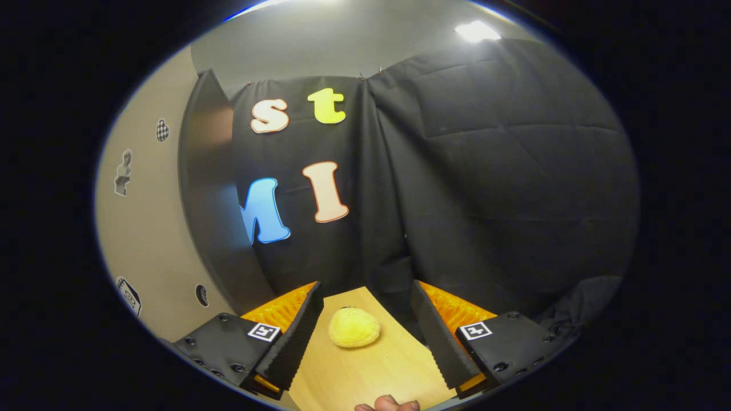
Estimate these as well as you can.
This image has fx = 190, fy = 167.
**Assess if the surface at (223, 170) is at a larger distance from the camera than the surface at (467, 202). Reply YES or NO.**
NO

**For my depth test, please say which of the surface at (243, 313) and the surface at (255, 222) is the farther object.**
surface at (255, 222)

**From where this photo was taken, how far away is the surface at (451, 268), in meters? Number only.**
0.668

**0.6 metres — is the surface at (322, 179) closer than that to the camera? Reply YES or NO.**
NO

